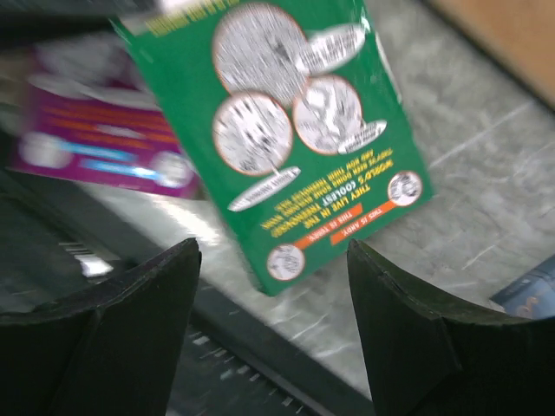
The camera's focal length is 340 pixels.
### From the camera's view, the purple book located at x=97, y=129 is not on which side of the green book located at x=276, y=93: left or right?
Right.

### Turning the picture a quarter turn clockwise, is the purple book located at x=97, y=129 then above or below the green book located at x=276, y=93?
Above.

